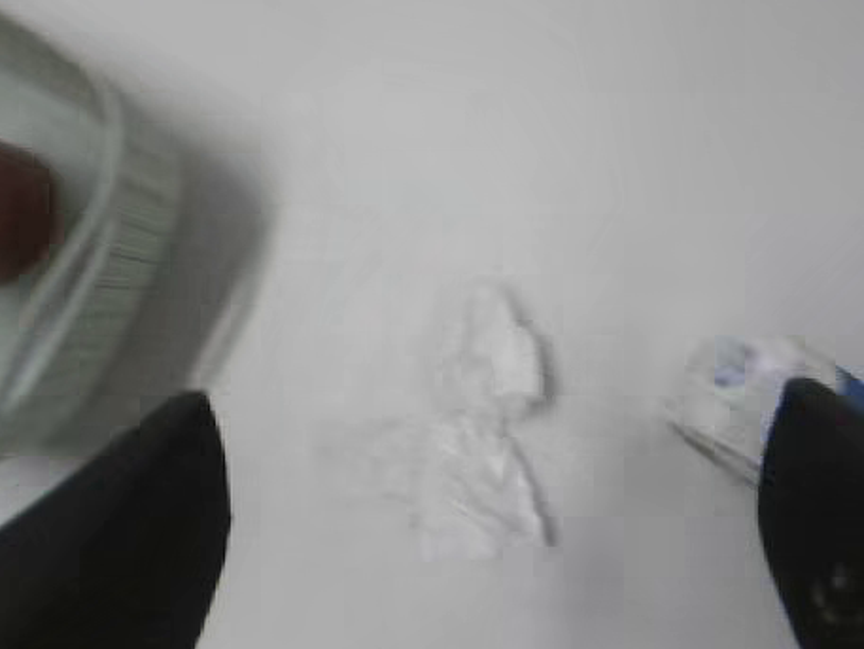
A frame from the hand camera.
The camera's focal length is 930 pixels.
What left-right shift would put the TCP in line with the basket at (118, 260) in centimetres? Positive means left.
+12.9

Along the approach vector, what's the offset from the TCP to the basket at (118, 260) in centimetres?
20.2

